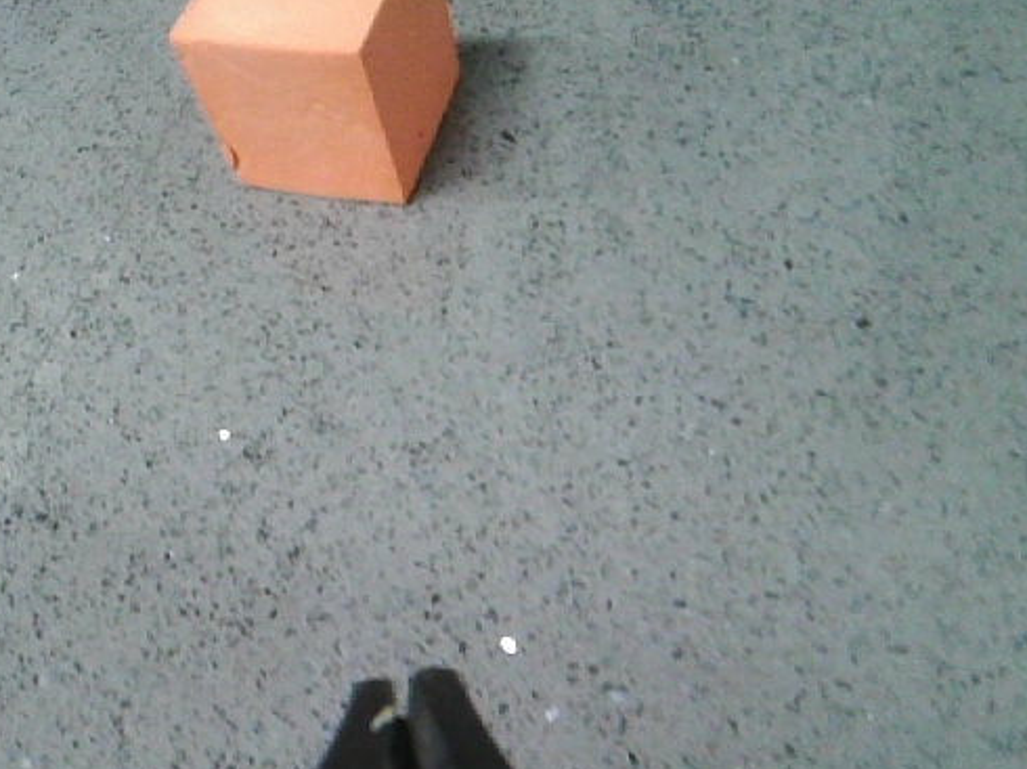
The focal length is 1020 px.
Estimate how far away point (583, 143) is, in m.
0.313
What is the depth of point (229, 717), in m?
0.247
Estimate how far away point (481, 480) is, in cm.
26.3
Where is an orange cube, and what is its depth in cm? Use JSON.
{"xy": [321, 89], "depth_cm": 28.7}
